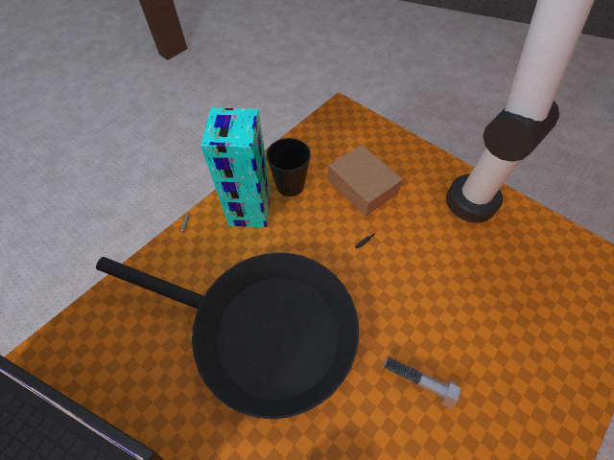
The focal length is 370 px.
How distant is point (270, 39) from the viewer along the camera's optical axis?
2088mm

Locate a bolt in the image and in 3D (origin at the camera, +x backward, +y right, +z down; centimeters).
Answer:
[426,381], at (-50.7, 16.6, 21.1)

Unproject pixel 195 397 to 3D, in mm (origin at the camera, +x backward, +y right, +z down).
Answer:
(-520, -159, 238)

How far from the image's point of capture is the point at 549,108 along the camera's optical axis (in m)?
0.486

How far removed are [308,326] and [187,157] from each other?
4.176 ft

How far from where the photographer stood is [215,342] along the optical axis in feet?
1.811

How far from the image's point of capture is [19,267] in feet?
4.409

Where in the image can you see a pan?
(267,332)

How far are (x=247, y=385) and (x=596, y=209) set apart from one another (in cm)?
160.4

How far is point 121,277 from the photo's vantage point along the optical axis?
1.798 feet

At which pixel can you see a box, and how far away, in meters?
(364,179), 0.667 meters

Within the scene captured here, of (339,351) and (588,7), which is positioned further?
(339,351)

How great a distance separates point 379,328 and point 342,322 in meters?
0.061

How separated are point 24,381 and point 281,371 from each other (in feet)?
1.002

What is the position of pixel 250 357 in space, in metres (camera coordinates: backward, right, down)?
(-0.544, -0.084, 0.191)

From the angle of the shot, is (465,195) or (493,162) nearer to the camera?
(493,162)

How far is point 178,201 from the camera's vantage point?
4.915ft

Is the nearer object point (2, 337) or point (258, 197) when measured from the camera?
point (258, 197)

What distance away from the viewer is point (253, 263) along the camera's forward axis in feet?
1.930

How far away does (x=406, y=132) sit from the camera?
2.598 feet
